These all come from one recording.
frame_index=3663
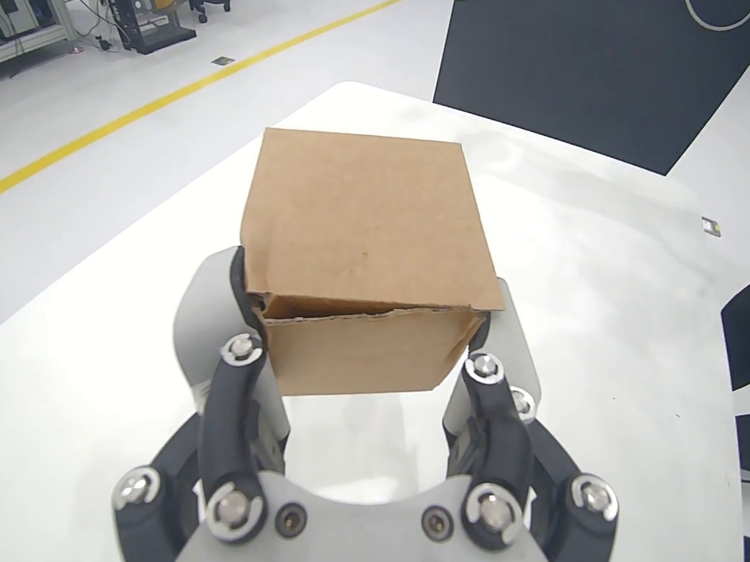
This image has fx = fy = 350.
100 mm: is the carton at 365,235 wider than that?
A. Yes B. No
B. No
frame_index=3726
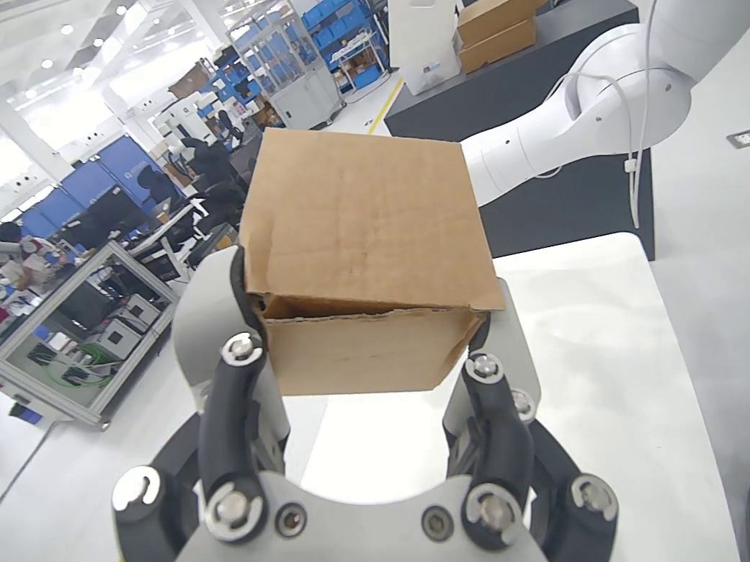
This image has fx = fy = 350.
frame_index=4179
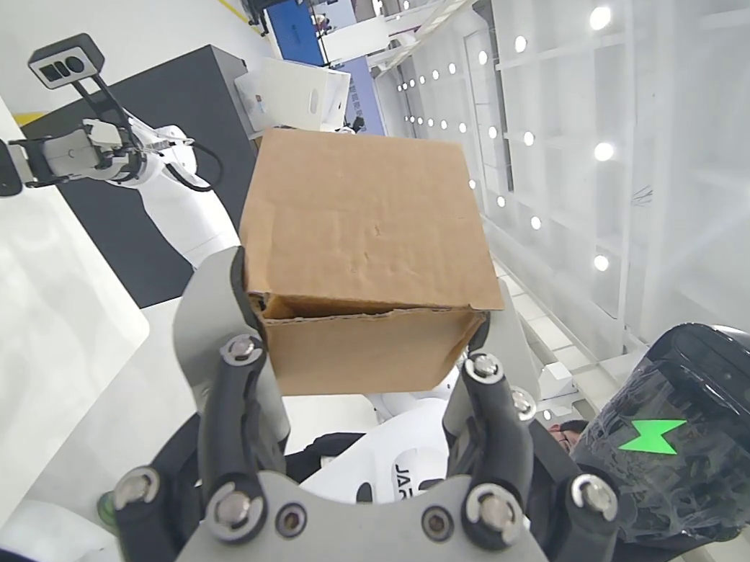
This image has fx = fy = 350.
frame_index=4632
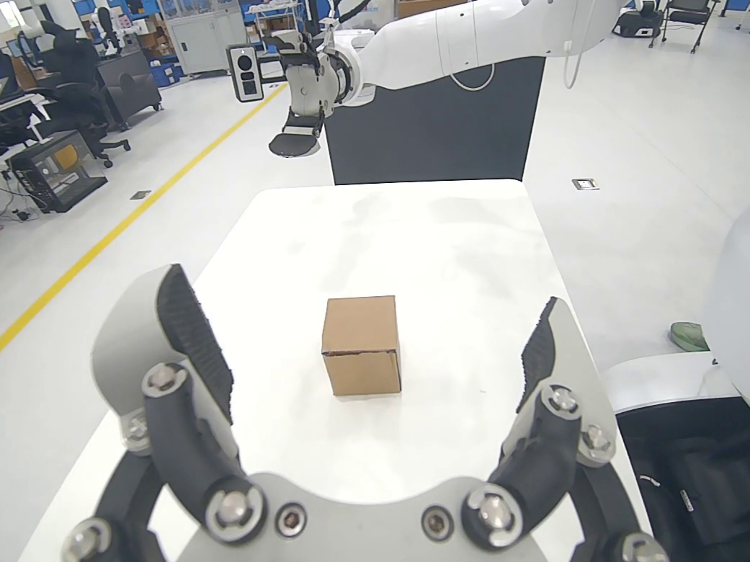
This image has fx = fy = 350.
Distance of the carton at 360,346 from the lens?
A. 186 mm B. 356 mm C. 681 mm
B. 356 mm
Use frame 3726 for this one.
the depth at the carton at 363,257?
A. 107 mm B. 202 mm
A. 107 mm
